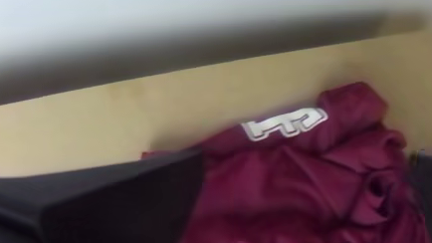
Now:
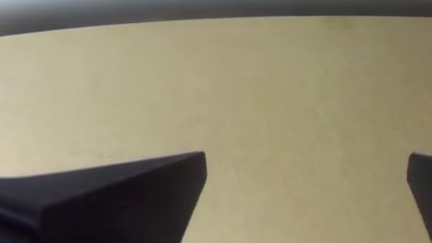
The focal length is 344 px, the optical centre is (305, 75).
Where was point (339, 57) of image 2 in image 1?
[125, 134]
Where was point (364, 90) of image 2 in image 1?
hidden
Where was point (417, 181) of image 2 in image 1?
on the gripper
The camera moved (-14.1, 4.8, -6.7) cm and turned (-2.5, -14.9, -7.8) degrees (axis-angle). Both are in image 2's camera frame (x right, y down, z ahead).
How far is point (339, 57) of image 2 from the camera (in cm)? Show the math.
Match in image 1: (125, 134)
Lens distortion: too large to triangulate
Depth: about 41.3 cm
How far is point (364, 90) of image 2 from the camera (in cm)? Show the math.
Match in image 1: hidden, so can't triangulate
Depth: about 40.1 cm
